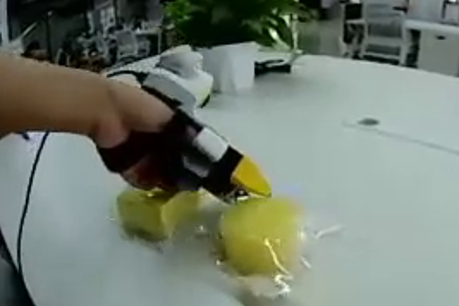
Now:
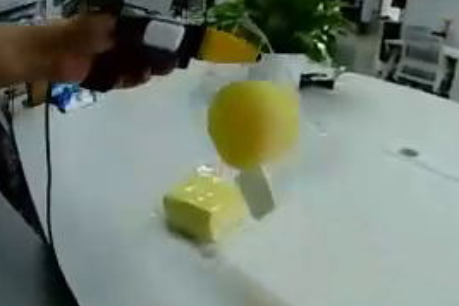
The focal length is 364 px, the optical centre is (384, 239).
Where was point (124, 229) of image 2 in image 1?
[89, 244]
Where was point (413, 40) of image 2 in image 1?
[374, 17]
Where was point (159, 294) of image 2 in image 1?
[124, 305]
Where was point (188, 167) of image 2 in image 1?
hidden
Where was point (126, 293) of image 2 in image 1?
out of view
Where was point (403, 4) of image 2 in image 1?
out of view
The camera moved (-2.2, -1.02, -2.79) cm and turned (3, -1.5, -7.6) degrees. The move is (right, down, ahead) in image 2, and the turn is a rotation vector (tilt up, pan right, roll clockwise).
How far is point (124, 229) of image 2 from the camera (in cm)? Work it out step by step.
Match in image 1: (89, 244)
Lens distortion: too large to triangulate
Estimated depth ≈ 37.1 cm
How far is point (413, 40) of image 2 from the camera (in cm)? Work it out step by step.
Match in image 1: (374, 17)
Lens distortion: too large to triangulate
Estimated depth ≈ 312.0 cm
